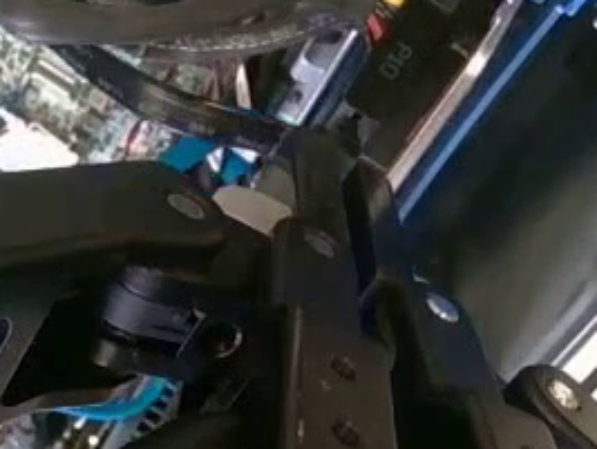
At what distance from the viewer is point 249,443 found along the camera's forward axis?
0.293 ft

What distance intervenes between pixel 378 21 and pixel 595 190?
8.5 cm

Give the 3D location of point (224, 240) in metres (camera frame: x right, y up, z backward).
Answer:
(-0.010, -0.002, -0.115)

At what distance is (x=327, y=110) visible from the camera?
0.17m

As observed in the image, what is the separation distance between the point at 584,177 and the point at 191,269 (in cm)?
14.3

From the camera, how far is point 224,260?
11.6cm

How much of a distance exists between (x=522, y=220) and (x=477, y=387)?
14.7 cm

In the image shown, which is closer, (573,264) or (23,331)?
(23,331)

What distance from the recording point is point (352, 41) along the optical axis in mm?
168

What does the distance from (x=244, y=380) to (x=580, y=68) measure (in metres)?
0.22

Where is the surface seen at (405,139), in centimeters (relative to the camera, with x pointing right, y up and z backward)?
(2.1, 1.6, -17.1)

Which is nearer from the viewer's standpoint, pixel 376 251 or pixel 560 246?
pixel 376 251

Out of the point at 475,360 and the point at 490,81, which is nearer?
the point at 475,360

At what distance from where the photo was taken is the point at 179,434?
8.8 cm

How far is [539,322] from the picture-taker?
0.20m

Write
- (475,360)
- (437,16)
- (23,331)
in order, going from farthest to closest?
1. (437,16)
2. (475,360)
3. (23,331)

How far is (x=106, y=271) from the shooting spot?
0.337 ft

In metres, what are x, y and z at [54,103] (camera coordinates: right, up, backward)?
(-0.089, 0.044, -0.325)

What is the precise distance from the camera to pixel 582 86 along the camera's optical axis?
27.0cm

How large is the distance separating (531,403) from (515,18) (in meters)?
0.08

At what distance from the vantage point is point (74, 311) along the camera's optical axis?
0.353ft

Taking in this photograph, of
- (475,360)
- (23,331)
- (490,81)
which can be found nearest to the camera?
(23,331)
